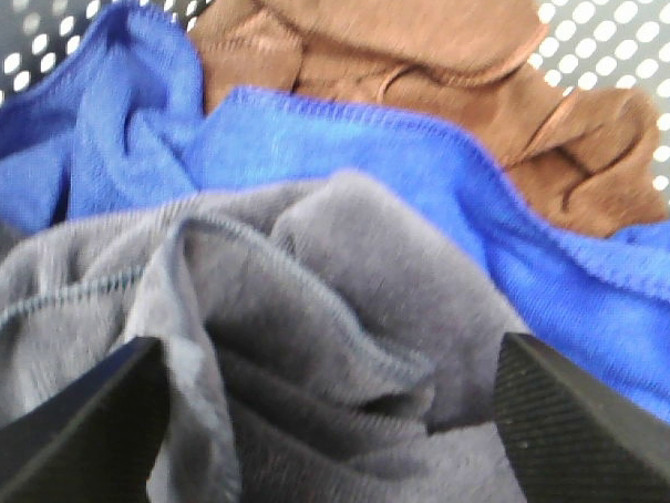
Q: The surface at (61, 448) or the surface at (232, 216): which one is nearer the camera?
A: the surface at (61, 448)
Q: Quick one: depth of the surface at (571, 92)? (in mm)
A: 207 millimeters
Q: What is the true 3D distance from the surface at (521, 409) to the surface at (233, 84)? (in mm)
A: 150 millimeters
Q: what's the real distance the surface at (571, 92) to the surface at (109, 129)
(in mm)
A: 166 millimeters
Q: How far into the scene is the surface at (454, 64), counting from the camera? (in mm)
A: 203 millimeters
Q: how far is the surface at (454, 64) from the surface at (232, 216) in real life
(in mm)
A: 105 millimeters
